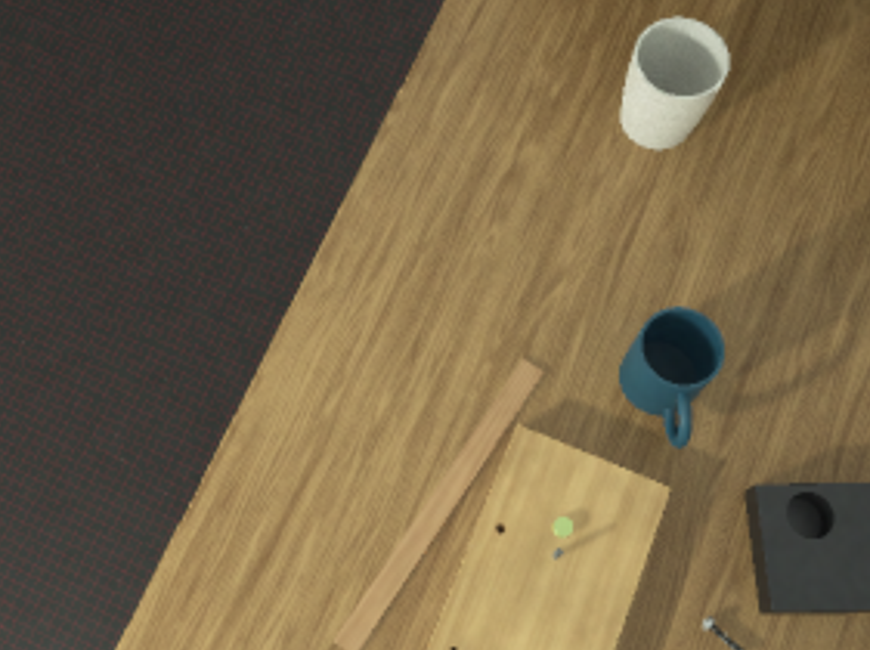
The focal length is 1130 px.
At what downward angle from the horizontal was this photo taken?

about 72 degrees

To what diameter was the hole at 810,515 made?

about 0.036 metres

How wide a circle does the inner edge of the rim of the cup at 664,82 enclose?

about 0.072 metres

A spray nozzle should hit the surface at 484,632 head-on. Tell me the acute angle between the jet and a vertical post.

about 0 degrees

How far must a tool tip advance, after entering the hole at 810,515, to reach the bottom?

about 0.029 metres

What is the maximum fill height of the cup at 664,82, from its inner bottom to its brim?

about 0.095 metres

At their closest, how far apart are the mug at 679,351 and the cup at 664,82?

about 0.175 metres

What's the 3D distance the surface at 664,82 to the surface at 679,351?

about 0.254 metres

